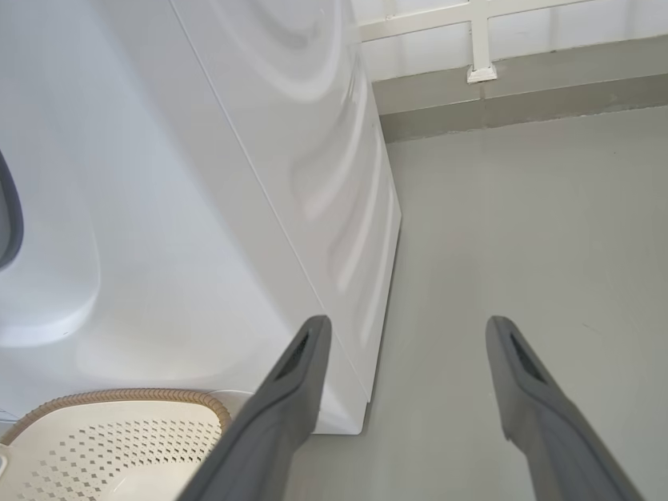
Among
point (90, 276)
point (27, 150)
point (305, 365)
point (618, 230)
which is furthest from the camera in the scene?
point (618, 230)

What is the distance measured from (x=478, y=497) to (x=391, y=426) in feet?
0.440

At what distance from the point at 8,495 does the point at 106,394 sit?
15.8cm

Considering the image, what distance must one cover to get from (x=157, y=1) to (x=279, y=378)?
0.722 feet

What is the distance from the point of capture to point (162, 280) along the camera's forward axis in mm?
310

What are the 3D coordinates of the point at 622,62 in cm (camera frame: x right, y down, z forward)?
(70.7, -47.2, 91.4)

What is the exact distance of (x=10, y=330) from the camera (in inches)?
17.41

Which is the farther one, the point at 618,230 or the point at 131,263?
the point at 618,230

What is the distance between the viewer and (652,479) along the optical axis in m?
0.323

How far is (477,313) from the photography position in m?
0.563

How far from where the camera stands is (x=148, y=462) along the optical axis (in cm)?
52.8

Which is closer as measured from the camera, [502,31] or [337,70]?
[337,70]

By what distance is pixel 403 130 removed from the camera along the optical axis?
106.8 cm

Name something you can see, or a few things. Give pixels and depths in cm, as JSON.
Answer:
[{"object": "washing machine", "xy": [203, 177], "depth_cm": 24.5}, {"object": "basket", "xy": [92, 473], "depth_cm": 52.1}]

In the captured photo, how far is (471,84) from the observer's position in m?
1.052

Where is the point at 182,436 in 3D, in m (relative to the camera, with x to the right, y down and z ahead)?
(-0.182, 0.225, 0.480)

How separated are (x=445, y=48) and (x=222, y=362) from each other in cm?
107.8

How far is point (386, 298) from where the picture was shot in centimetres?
62.3
